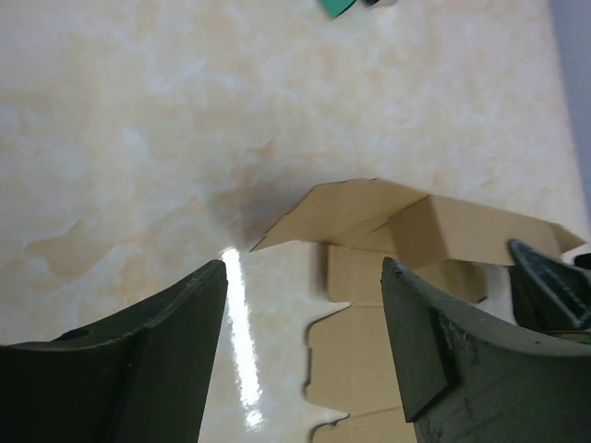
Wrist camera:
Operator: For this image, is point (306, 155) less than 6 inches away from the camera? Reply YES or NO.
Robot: NO
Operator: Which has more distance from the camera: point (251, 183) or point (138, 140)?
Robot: Point (251, 183)
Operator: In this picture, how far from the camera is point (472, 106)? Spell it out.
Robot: Eighteen inches
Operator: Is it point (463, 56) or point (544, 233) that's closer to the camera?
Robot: Point (544, 233)
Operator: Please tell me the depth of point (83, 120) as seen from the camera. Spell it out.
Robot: Eight inches
